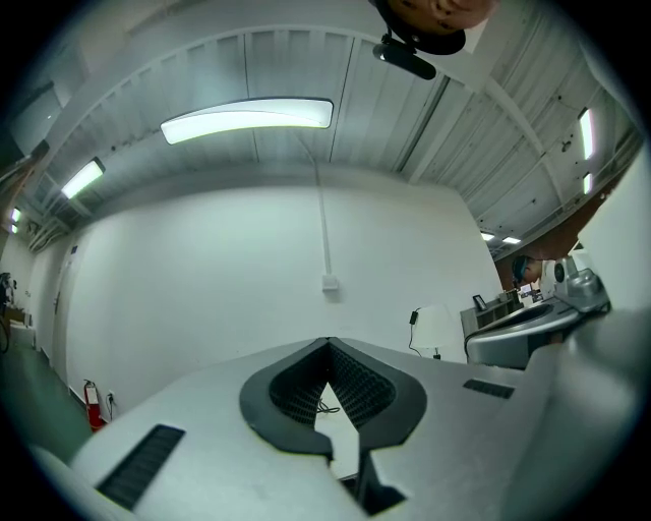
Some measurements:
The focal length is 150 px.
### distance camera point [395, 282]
about 94.0 cm

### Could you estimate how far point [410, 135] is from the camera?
about 107.0 cm

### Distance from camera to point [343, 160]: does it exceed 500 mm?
yep

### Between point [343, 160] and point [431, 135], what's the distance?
about 84.9 cm

